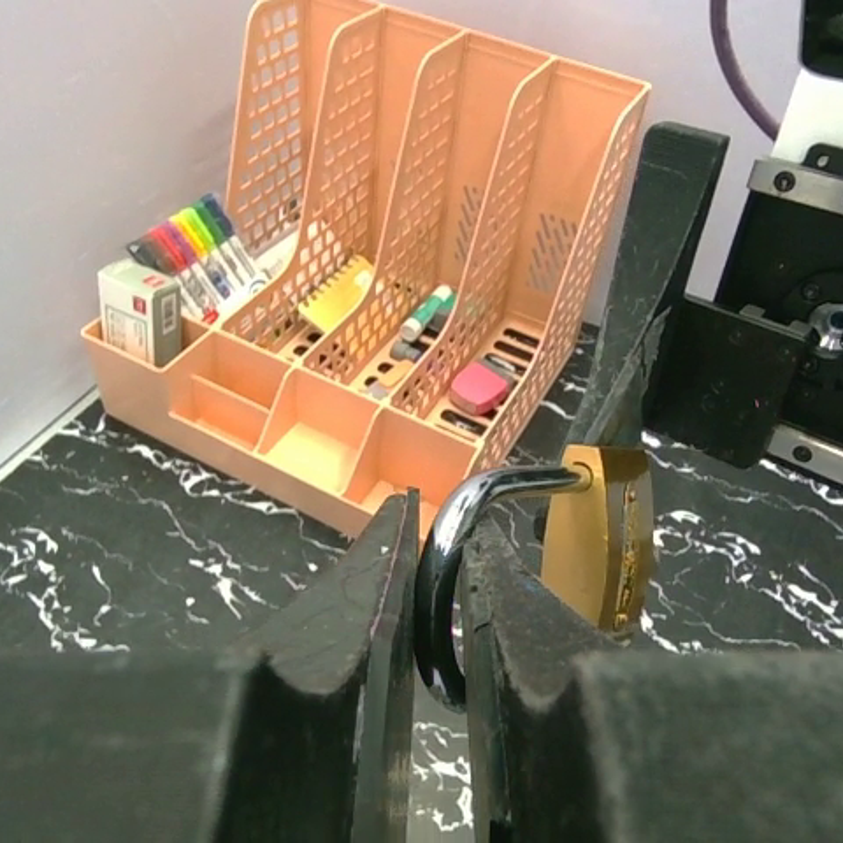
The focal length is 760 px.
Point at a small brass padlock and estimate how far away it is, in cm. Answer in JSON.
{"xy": [601, 518], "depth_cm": 18.3}
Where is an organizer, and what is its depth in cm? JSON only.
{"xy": [434, 144], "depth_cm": 67.6}
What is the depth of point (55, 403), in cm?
64.9
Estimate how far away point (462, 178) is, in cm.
72.3
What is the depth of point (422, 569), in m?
0.121
